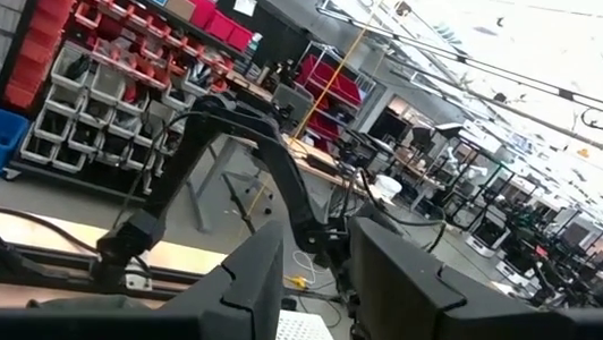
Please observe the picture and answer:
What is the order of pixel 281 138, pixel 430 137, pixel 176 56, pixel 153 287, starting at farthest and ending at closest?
pixel 430 137
pixel 176 56
pixel 153 287
pixel 281 138

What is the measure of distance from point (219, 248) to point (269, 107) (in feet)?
3.50

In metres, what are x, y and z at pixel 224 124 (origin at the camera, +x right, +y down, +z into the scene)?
(-0.112, -0.066, 0.525)

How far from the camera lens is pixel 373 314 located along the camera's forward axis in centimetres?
8.9

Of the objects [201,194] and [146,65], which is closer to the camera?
[146,65]

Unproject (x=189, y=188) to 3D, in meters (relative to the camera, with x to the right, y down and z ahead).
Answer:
(-0.955, 0.160, 3.069)

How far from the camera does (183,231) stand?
96.90 inches

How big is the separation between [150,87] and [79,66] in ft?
1.22

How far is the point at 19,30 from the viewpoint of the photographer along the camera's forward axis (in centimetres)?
198.2

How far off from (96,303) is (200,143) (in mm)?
316

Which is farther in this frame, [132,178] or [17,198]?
[132,178]

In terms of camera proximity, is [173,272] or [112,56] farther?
[112,56]

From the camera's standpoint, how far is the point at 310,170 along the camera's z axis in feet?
8.88

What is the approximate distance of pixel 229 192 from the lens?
136.46 inches

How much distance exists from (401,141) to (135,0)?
14.907ft

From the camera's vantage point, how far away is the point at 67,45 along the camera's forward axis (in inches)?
73.97

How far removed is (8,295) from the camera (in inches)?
20.86

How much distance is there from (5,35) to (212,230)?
1768mm

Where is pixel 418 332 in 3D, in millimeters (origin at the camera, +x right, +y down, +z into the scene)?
(21, 29, 67)

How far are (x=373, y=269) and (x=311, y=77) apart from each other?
5.10m

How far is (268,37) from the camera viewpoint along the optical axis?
494.7 centimetres

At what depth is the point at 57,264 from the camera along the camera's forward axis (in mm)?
617

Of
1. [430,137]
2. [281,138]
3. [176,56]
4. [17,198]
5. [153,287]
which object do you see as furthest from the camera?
[430,137]
